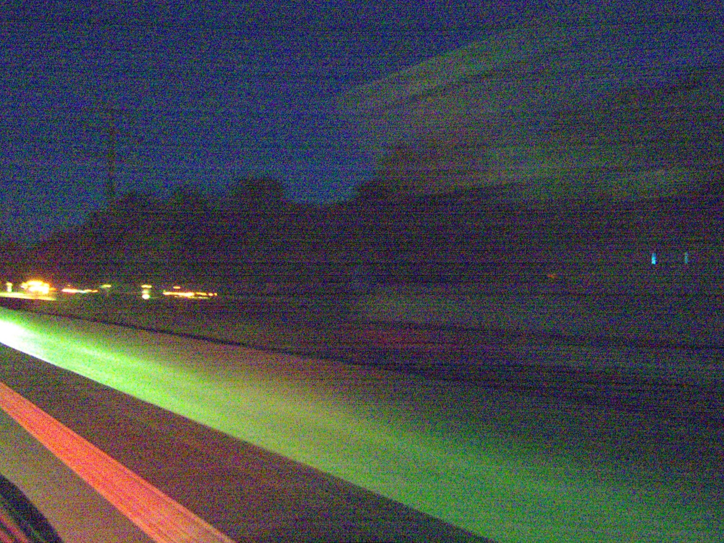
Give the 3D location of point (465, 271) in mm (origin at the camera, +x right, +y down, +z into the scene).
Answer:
(6170, 19, 26814)

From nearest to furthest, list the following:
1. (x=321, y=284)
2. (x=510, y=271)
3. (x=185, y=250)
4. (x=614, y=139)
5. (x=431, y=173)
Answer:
(x=614, y=139) < (x=431, y=173) < (x=510, y=271) < (x=321, y=284) < (x=185, y=250)

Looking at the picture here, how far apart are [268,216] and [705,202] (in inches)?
1593

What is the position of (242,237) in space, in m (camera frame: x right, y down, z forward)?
(-13.18, -3.65, 50.02)

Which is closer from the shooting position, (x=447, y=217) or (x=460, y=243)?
(x=460, y=243)

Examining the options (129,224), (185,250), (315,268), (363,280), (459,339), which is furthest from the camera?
(129,224)

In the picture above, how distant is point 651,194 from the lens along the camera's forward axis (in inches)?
765

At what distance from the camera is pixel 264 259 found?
43945mm

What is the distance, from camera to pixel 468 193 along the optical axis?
3736 cm

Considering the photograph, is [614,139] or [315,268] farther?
[315,268]

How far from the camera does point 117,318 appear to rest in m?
7.59

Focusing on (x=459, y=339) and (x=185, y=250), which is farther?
(x=185, y=250)

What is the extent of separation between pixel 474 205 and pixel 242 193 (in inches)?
1154

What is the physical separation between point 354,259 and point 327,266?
293cm

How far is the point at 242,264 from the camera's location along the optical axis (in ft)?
149

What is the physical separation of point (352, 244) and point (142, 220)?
44409mm

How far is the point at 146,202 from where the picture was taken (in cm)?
7239

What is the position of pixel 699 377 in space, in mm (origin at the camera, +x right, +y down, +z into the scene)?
(1903, 583, 2518)

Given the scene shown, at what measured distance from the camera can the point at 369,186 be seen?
1753 inches

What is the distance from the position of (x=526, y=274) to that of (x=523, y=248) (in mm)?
1715

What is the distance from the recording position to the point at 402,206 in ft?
120

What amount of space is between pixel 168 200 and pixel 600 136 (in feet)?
233

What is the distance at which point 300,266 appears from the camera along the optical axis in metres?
39.8
